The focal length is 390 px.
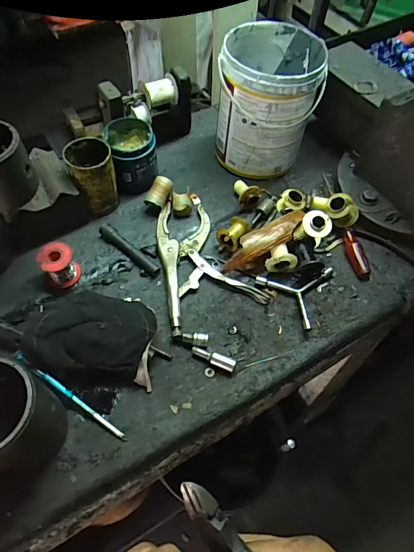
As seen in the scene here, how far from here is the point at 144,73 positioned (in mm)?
1513

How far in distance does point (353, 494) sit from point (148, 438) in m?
1.009

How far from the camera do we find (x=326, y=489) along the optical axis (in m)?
1.227

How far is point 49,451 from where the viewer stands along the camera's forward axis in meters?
0.509

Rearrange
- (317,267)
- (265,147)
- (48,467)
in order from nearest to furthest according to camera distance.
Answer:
(48,467) < (317,267) < (265,147)

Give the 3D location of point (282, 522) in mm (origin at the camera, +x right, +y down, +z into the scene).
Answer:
(224, 734, 1174)

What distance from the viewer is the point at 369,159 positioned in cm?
69.0

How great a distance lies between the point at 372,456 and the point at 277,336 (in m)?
0.955

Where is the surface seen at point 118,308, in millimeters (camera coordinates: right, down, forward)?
(-129, 47, 574)

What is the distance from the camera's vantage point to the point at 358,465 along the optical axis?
128.0 centimetres

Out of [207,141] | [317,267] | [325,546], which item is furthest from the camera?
[207,141]

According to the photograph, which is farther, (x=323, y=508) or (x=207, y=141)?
(x=323, y=508)

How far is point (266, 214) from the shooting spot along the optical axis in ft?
2.334

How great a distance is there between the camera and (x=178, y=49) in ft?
3.912

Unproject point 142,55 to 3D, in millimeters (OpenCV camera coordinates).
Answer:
(-243, -827, 1477)

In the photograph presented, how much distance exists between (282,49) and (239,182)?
25.2 cm

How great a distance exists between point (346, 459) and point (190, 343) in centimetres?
98.3

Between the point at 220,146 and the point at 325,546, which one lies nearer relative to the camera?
the point at 325,546

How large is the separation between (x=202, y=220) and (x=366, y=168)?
0.309 meters

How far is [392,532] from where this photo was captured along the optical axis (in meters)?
1.188

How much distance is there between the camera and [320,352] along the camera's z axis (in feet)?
1.956

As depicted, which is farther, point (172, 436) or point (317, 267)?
point (317, 267)

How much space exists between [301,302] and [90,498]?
401 mm
